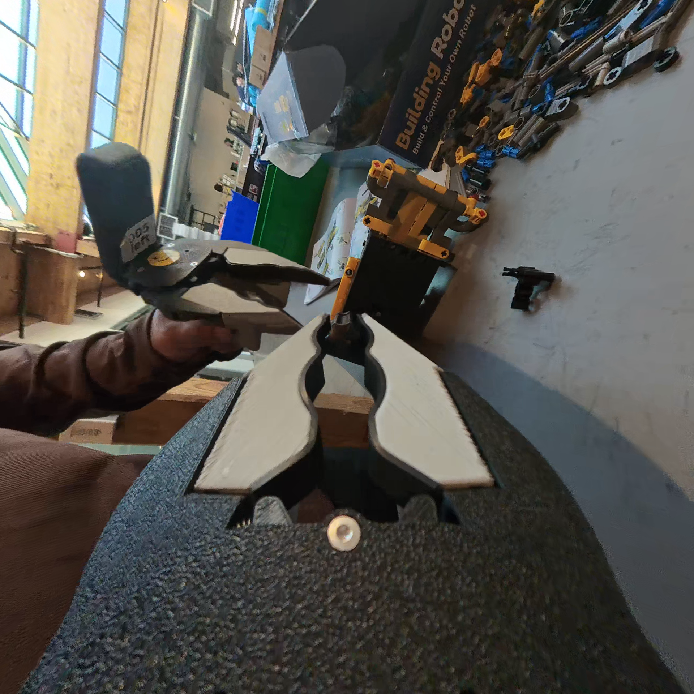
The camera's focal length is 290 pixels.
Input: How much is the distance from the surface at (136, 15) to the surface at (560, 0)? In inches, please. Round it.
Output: Approximately 320 inches
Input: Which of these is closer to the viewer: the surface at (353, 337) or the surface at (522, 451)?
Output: The surface at (522, 451)
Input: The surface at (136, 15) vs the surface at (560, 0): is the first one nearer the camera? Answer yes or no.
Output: No
